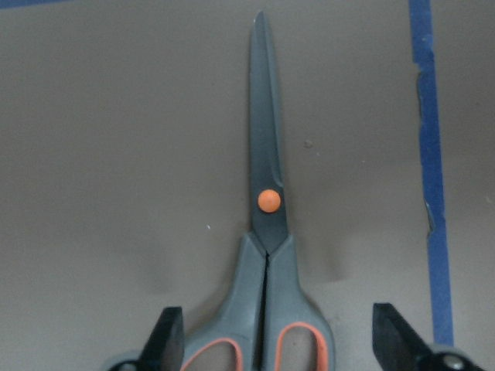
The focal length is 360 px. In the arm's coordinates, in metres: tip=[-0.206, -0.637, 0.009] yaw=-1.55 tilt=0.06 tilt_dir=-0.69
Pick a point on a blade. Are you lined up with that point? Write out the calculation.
Blade: at (268, 226)
Where the gripper would land: (275, 313)
Offset right in the image ≈ -0.002 m
Offset up in the image ≈ 0.040 m
Image right, in the arm's axes = (cos(yaw), sin(yaw)) = (cos(-1.55), sin(-1.55)) = (0.021, -1.000)
Image up, in the arm's axes = (-sin(yaw), cos(yaw)) = (1.000, 0.021)
Move = offset right × image right + offset up × image up = -0.002 × (0.021, -1.000) + 0.040 × (1.000, 0.021) = (0.040, 0.003) m
Goal = tip + move = (-0.206, -0.637) + (0.040, 0.003) = (-0.166, -0.634) m
Distance to move = √(0.040² + 0.003²) = 0.040 m
Lined up (within 0.02 m)? 0.040 ≥ 0.02, so no
